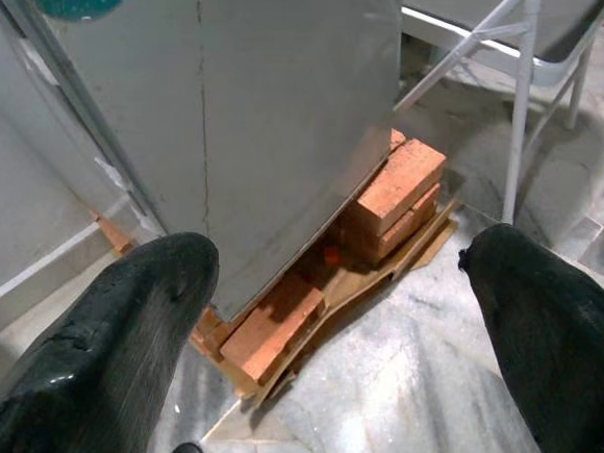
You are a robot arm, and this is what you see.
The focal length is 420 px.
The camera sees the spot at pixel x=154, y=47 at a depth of three hundred seven millimetres.
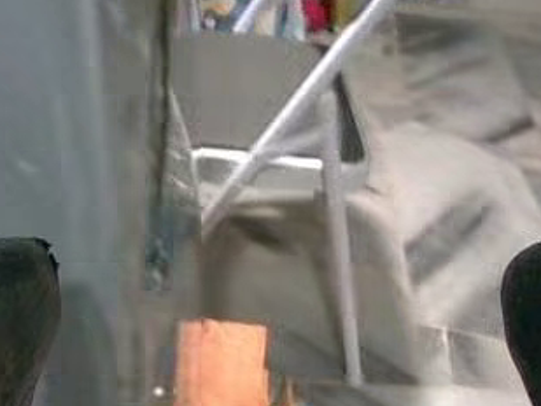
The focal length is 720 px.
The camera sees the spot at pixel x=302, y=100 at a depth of seven hundred forty-nine millimetres.
